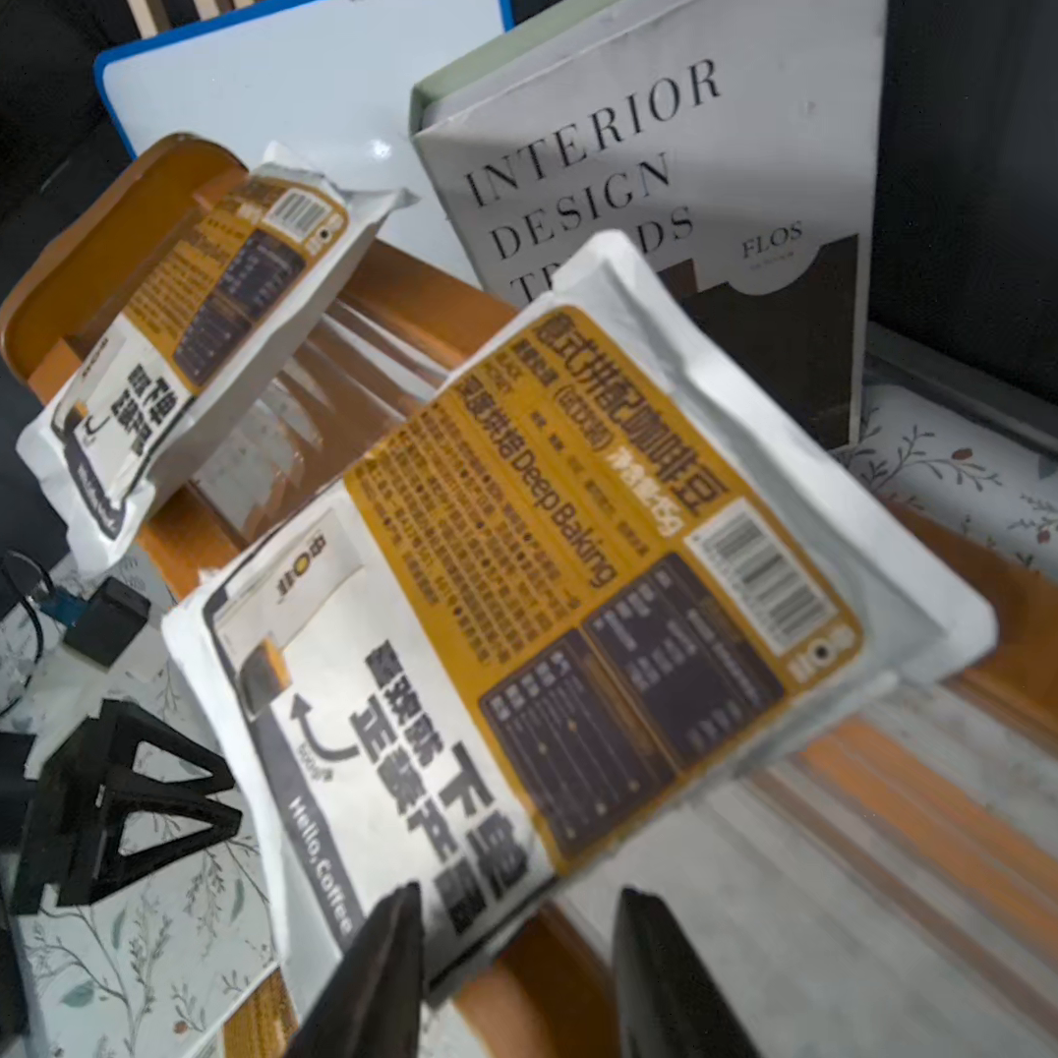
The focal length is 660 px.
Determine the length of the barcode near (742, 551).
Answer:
The overall length of the barcode near (742, 551) works out to 20 mm.
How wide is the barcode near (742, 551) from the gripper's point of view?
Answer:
For the barcode near (742, 551), the width is 10 mm.
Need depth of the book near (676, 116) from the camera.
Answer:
Seen from the camera, the book near (676, 116) lies at a depth of 250 mm.
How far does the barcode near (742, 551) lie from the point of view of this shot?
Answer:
From the lens, the barcode near (742, 551) is about 93 mm away.
